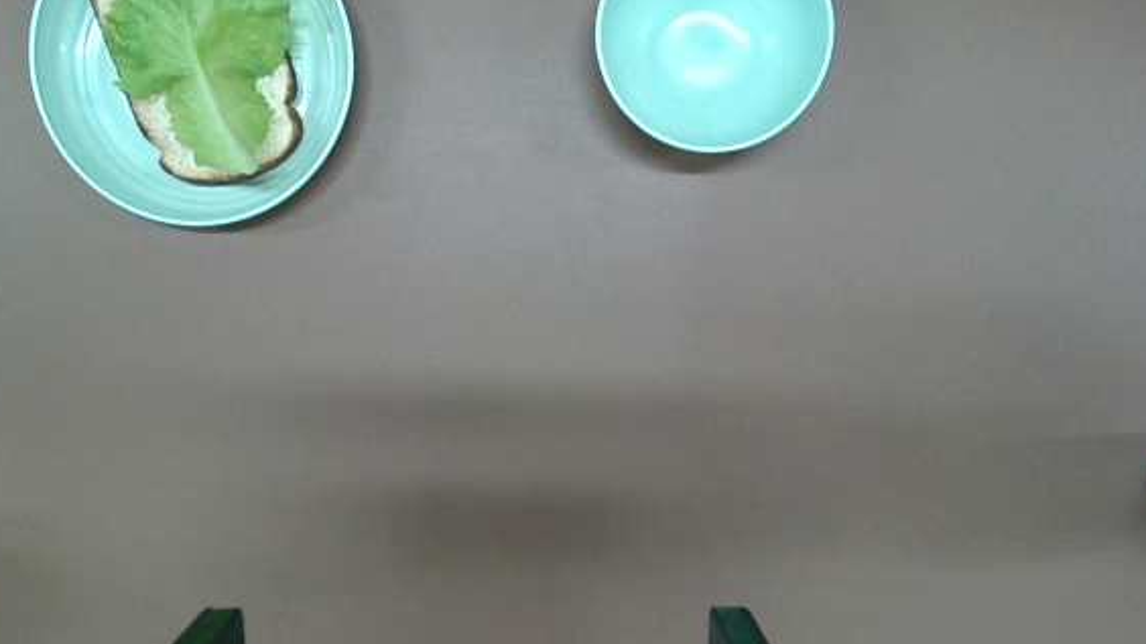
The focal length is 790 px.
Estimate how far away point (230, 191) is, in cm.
50.0
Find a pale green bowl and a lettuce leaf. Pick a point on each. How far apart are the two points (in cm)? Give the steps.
Pale green bowl: at (714, 25), depth ≈ 48.3 cm
Lettuce leaf: at (200, 25), depth ≈ 46.3 cm
Gap across the image ≈ 30.9 cm
Depth gap = 48.3 - 46.3 = 2.0 cm
Straight-line distance = sqrt(gap across the image^2 + depth gap^2) = sqrt(30.9^2 + 2.0^2) = 31.0 cm
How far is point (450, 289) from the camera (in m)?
0.514
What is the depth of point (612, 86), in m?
0.450
